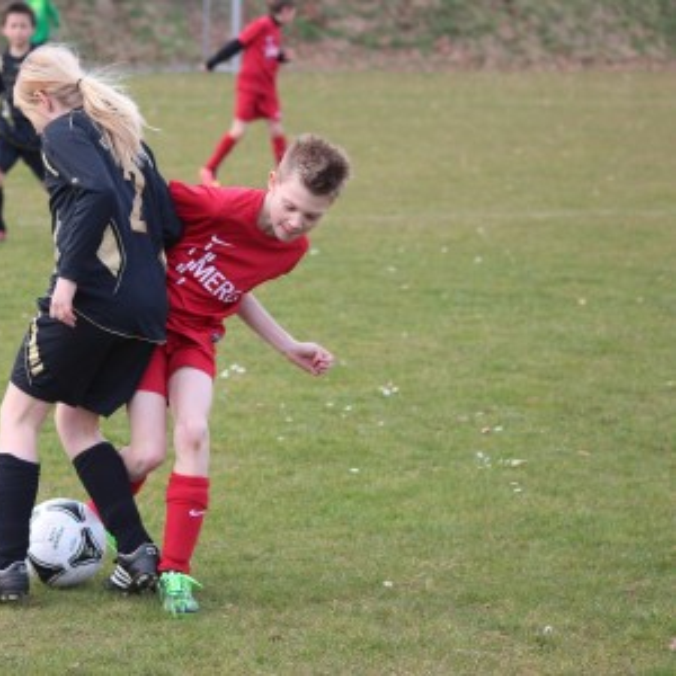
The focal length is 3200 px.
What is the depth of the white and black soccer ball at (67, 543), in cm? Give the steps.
Edges: (65, 497), (65, 588)
Real size ≈ 31.5 cm
Size in pixels = 588 - 497 = 91 px
Distance from the camera = focal length * real size / size in pixels = 3200 * 31.5 / 91 = 1107.7 cm
